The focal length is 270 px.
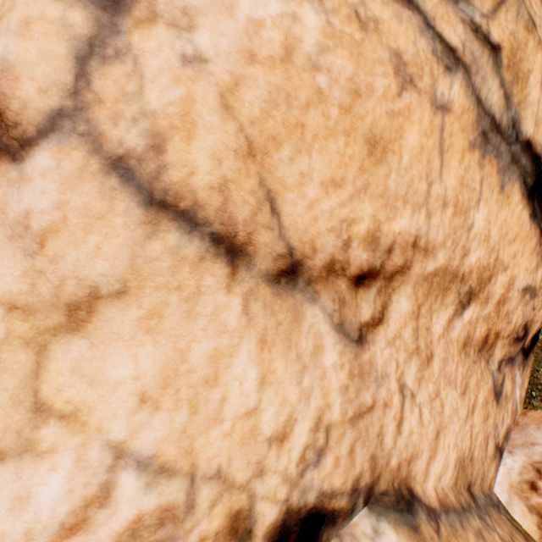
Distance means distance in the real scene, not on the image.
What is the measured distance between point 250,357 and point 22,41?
2819mm

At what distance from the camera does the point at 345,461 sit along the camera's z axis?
284 centimetres

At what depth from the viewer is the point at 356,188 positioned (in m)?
3.01

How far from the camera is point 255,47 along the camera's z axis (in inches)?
95.7

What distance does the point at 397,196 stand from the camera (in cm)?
337

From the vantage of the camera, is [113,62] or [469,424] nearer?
[113,62]

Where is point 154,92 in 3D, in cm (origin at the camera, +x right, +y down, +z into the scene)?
(-89, -136, 207)

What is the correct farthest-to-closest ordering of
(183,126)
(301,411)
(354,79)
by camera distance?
(354,79) → (301,411) → (183,126)

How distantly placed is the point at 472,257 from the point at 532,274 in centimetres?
269

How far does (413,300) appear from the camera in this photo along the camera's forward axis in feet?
12.5

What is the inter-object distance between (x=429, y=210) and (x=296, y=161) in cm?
227

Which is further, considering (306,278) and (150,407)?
(306,278)

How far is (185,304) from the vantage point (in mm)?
2049

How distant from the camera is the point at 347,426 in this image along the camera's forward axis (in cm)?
288

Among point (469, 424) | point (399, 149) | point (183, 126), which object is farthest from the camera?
point (469, 424)

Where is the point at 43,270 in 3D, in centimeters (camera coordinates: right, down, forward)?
(-154, 0, 183)

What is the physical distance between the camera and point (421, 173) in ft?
11.7

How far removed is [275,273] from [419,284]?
8.13 feet

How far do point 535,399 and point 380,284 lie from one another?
6.63 m

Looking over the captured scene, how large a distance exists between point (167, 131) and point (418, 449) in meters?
4.70

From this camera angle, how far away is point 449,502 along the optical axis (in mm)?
3922

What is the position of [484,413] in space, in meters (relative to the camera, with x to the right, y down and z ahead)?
(4.06, 2.71, 5.15)

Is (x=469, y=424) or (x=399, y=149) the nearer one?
(x=399, y=149)
